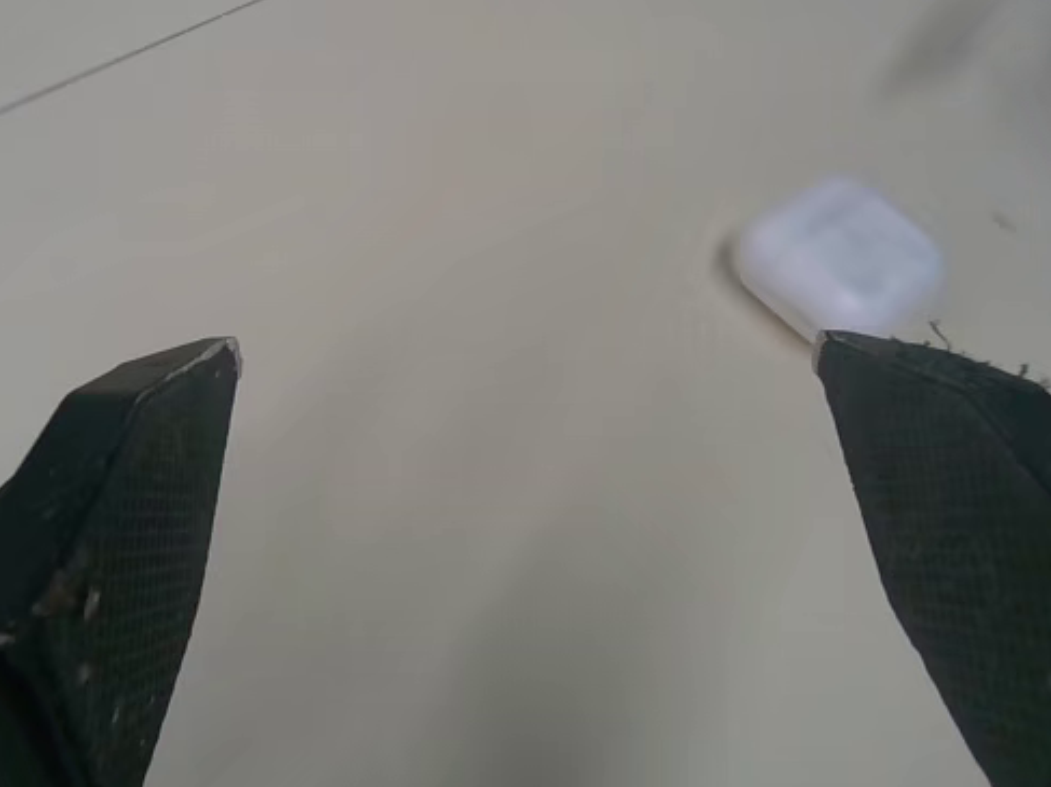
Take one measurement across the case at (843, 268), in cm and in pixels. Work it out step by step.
Real size ≈ 4.6 cm
Endpoints: (775, 209), (908, 323)
Apparent size = √((908 - 775)² + (323 - 209)²) = 175 px
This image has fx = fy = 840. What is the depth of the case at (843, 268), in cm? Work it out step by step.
Depth = focal length × real size / apparent size = 840 × 4.6 / 175 = 22.1 cm
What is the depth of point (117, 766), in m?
0.07
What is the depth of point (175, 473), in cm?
7.8
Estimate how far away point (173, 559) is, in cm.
7.6
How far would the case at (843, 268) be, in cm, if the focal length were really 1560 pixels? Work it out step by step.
Depth = focal length × real size / apparent size = 1560 × 4.6 / 175 = 41.0 cm
